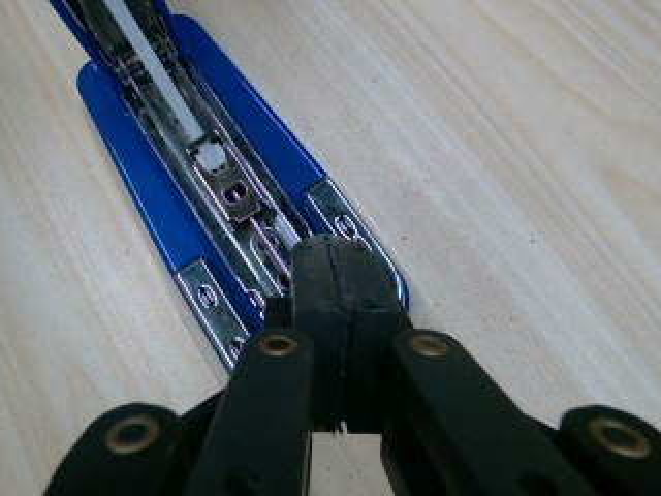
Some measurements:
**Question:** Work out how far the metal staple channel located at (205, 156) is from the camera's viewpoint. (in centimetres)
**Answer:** 12.8

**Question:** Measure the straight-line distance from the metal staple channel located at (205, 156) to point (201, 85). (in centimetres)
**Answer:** 2.9

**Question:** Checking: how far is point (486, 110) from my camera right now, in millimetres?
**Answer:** 158

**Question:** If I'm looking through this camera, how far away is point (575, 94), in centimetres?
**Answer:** 16.2

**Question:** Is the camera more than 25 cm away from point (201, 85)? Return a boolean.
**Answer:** false

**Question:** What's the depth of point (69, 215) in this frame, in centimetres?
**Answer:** 14.2

